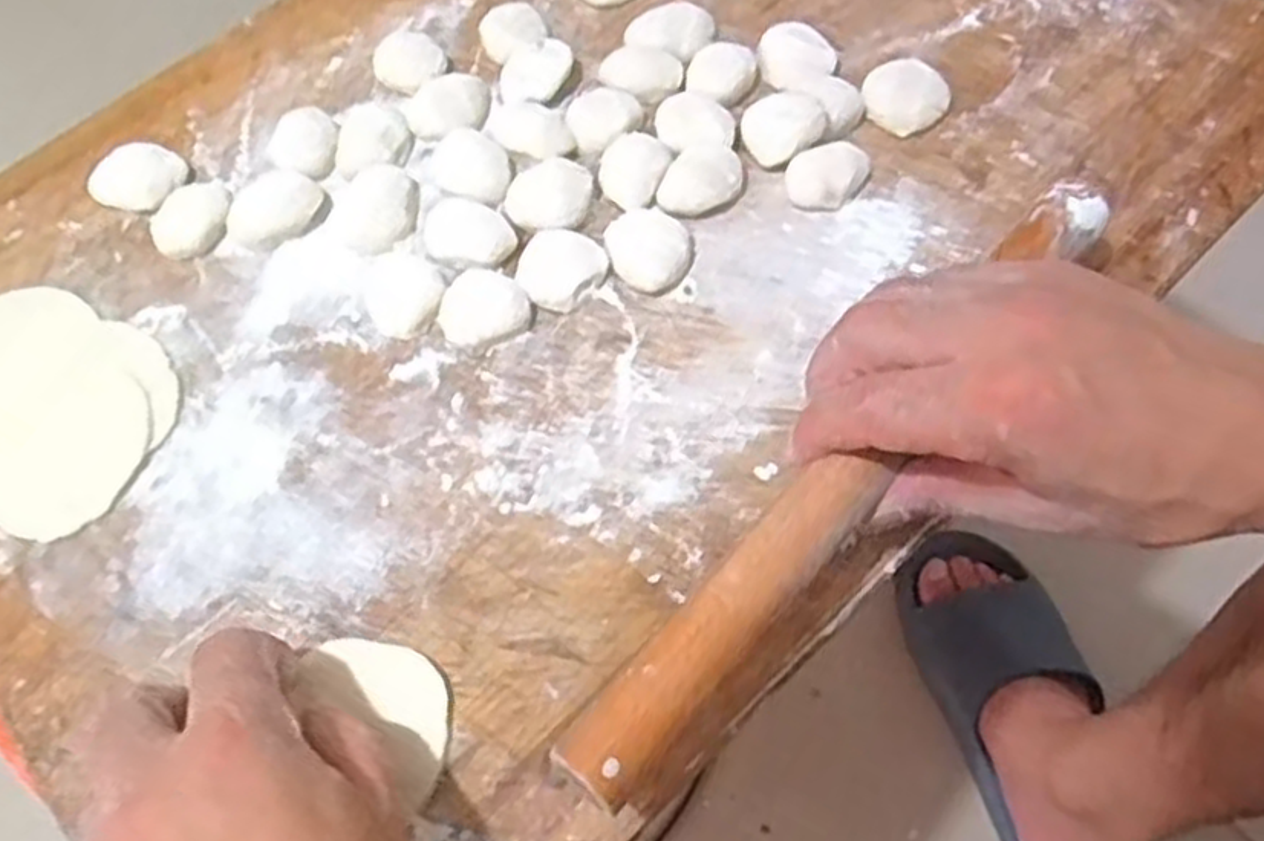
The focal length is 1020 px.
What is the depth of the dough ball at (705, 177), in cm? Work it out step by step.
Opposite edges: (659, 182), (745, 182)
Actual size ≈ 3.6 cm
Size in the image = 745 - 659 = 86 px
Depth = focal length · actual size / size in the image = 1020 · 3.6 / 86 = 42.7 cm
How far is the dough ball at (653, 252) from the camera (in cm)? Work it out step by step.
Opposite edges: (604, 245), (693, 245)
Actual size ≈ 3.6 cm
Size in the image = 693 - 604 = 89 px
Depth = focal length · actual size / size in the image = 1020 · 3.6 / 89 = 41.3 cm
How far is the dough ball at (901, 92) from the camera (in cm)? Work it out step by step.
Opposite edges: (861, 97), (951, 97)
Actual size ≈ 4.0 cm
Size in the image = 951 - 861 = 90 px
Depth = focal length · actual size / size in the image = 1020 · 4.0 / 90 = 45.3 cm
